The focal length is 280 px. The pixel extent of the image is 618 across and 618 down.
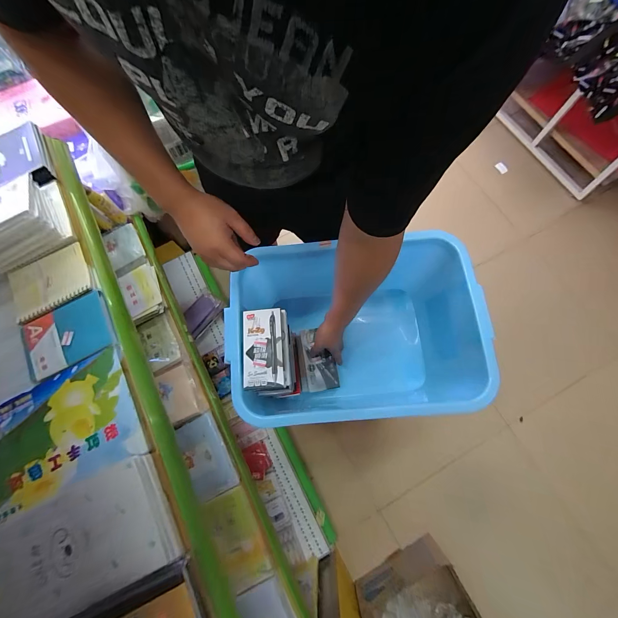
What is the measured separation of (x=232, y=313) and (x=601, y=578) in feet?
5.210

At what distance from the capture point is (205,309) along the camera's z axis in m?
1.097

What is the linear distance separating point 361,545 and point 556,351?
140.3 cm

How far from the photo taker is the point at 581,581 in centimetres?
101.7

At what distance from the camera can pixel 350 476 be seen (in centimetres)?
107.2

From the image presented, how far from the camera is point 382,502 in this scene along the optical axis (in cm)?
102.4

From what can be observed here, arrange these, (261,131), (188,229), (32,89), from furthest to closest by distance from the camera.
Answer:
(32,89), (188,229), (261,131)

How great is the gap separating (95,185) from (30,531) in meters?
0.831

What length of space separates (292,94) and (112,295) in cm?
48.7

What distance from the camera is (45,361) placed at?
0.467 metres

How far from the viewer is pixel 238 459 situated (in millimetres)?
690

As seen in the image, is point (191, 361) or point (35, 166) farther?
point (191, 361)

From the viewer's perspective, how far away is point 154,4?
0.639 ft

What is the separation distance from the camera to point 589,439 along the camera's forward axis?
3.797ft

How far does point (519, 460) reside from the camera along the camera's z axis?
1.268 meters

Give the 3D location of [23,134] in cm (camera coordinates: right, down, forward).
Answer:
(-59.2, -36.2, 57.9)

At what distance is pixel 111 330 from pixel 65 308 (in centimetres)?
9.8

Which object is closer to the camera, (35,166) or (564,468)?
(35,166)

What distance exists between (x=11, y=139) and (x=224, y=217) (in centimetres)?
58.2

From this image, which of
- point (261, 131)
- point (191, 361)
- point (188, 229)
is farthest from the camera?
point (191, 361)

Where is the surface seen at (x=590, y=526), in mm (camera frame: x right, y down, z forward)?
(1061, 821, 1054)

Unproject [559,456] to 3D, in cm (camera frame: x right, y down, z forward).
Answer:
(105.2, 62.1, 117.6)

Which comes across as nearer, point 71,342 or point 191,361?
point 71,342
